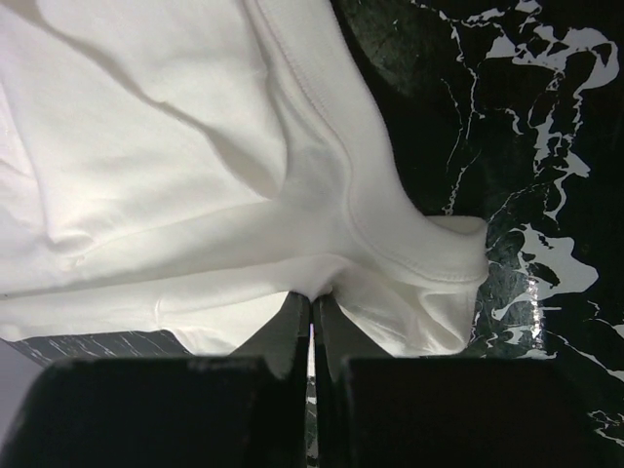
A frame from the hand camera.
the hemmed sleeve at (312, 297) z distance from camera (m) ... 0.123
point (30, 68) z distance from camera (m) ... 0.153
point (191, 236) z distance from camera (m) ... 0.196
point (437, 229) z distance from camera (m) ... 0.140
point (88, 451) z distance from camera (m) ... 0.029
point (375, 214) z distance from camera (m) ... 0.144
